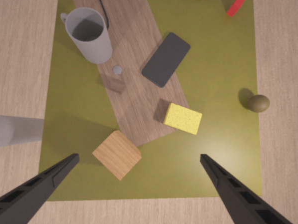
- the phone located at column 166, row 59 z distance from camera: 15.3 inches.
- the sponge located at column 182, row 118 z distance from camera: 14.0 inches.
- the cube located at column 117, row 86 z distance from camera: 13.6 inches.
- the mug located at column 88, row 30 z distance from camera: 13.9 inches.
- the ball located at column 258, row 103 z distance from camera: 14.3 inches.
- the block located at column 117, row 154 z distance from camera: 10.8 inches.
